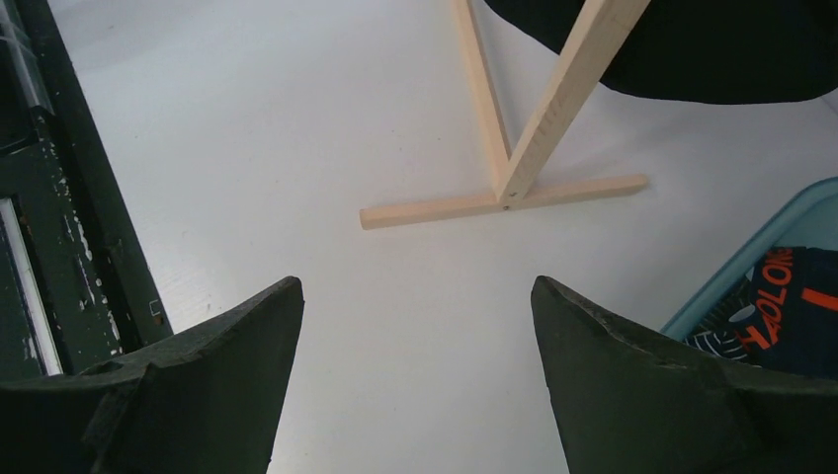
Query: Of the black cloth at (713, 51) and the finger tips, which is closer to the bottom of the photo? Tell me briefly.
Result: The finger tips are nearer the bottom of the photo than the black cloth at (713, 51).
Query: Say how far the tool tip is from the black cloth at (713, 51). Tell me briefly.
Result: The separation between the fingertips and the black cloth at (713, 51) measures 18.7 cm.
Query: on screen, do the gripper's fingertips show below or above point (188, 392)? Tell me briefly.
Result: The gripper's fingertips appear above point (188, 392) in the picture.
